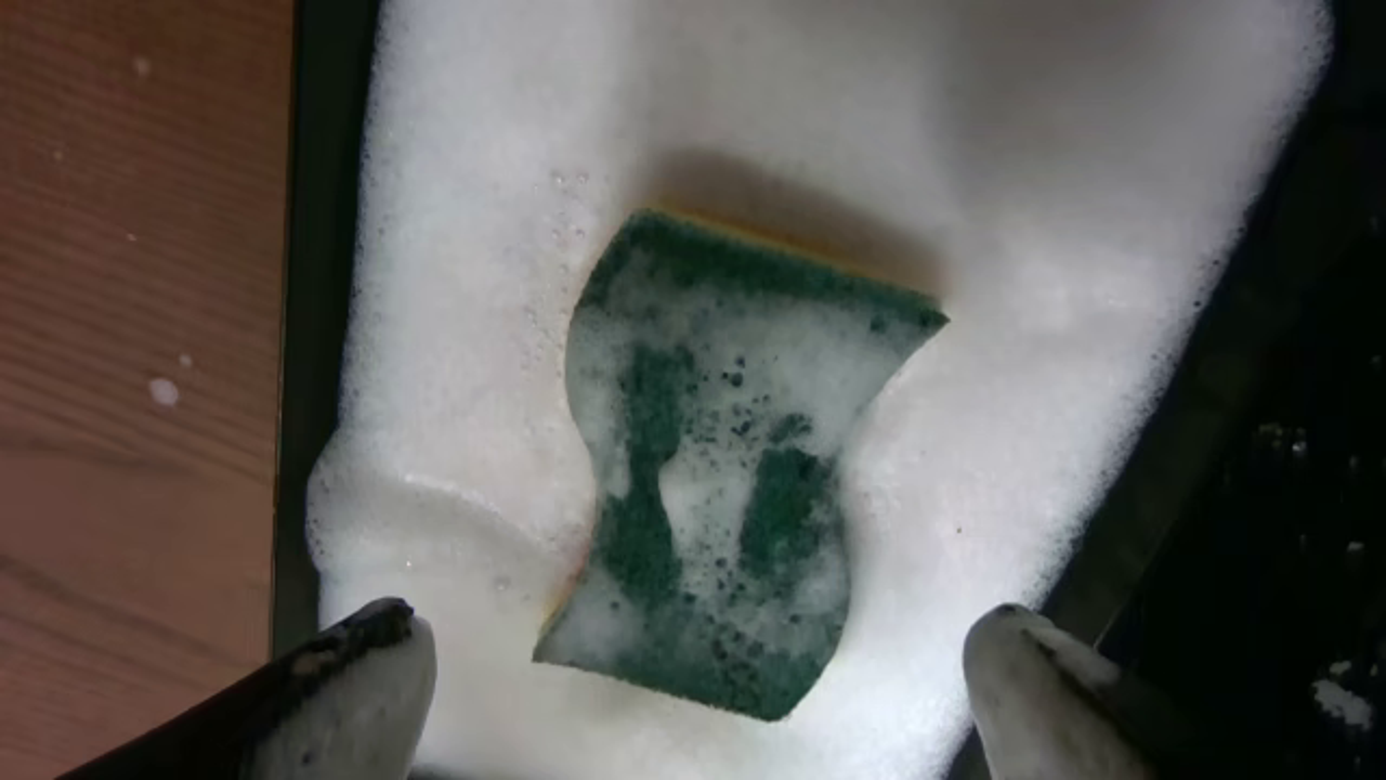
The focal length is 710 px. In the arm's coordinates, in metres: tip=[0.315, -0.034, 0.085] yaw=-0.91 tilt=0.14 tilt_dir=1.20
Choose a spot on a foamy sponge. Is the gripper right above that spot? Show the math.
Foamy sponge: at (739, 345)
Spot straight below the gripper: (714, 460)
Gap right in the image ≈ 0.005 m
Gap up in the image ≈ 0.026 m
Image right, in the arm's axes = (cos(yaw), sin(yaw)) = (cos(-0.91), sin(-0.91)) = (0.614, -0.790)
Image up, in the arm's axes = (-sin(yaw), cos(yaw)) = (0.790, 0.614)
Move = gap right × image right + gap up × image up = 0.005 × (0.614, -0.790) + 0.026 × (0.790, 0.614) = (0.024, 0.012) m
Target = tip + move = (0.315, -0.034) + (0.024, 0.012) = (0.339, -0.022) m
Distance to move = √(0.024² + 0.012²) = 0.027 m
Lined up (within 0.02 m)? 0.027 ≥ 0.02, so no
